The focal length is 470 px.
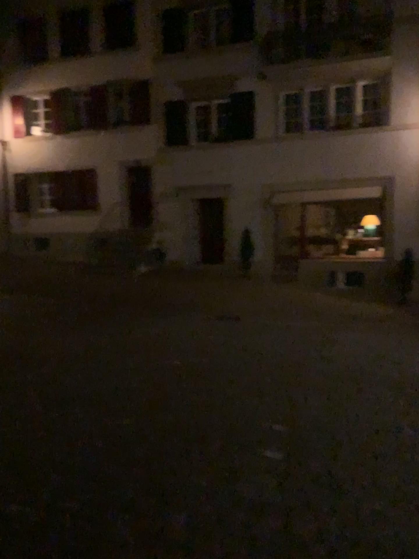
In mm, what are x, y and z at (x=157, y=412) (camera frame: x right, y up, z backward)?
(-434, -1174, -3971)

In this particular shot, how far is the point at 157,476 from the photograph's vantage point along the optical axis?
2.96 meters

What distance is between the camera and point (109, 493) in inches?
108

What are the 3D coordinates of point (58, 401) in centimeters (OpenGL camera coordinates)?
(-128, -110, -403)

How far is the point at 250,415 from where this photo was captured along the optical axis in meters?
4.03

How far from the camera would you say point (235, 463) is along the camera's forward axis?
10.4ft

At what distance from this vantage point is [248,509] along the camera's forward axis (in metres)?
2.66

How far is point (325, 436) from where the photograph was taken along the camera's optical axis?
3672 mm

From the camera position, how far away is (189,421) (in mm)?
3830

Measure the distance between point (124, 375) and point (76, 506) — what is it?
2224 millimetres

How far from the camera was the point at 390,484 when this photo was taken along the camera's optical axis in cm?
302

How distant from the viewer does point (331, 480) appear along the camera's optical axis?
9.92 feet

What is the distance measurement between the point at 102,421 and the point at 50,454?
597 millimetres

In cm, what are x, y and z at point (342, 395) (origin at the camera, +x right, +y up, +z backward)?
(131, -119, -461)
